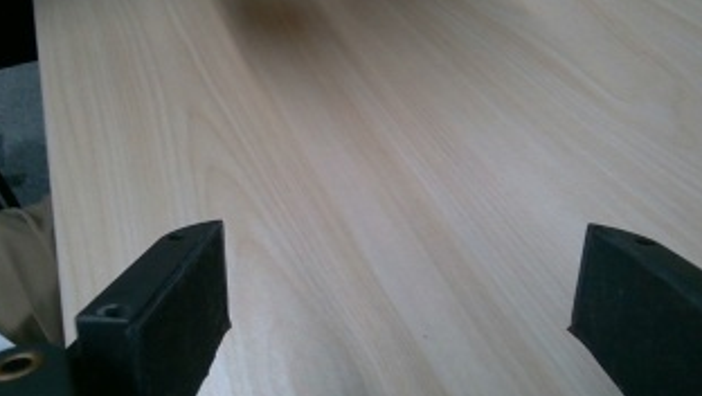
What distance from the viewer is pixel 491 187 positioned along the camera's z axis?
181 millimetres

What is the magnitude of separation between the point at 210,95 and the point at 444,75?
112 millimetres

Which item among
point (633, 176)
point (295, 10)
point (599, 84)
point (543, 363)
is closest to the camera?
point (543, 363)

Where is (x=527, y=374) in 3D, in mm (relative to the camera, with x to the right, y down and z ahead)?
(51, 51, 138)

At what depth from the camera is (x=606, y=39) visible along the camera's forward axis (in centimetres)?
22.3

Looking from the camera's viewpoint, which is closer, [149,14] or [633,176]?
[633,176]

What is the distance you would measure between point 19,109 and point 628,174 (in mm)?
1667

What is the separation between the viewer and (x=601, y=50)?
21.9 centimetres

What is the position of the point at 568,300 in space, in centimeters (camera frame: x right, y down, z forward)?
(6.8, 3.2, 15.0)

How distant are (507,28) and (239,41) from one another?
137 mm

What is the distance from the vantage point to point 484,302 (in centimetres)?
15.4

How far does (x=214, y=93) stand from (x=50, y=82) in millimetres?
101

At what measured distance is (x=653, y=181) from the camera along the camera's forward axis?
173mm

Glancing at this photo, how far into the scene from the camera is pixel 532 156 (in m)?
0.188

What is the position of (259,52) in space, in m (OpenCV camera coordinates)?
(-0.047, -0.075, 0.255)

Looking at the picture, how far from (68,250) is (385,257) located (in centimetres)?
12.5

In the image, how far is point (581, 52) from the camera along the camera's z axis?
220 mm

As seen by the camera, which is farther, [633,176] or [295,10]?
[295,10]

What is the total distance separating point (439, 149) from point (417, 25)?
8.7cm

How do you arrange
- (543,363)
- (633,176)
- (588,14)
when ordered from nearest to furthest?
1. (543,363)
2. (633,176)
3. (588,14)

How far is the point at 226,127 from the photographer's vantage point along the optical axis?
0.223 m

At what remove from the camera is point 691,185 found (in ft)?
0.555

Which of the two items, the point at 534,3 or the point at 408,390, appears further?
the point at 534,3
